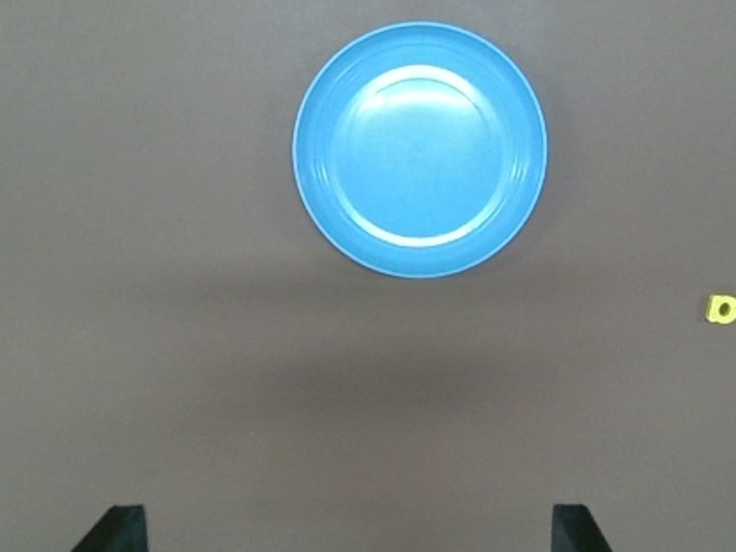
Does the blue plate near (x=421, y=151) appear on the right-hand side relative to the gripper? yes
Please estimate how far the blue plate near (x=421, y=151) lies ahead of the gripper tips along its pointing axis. about 399 mm
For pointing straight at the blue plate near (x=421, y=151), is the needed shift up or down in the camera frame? up
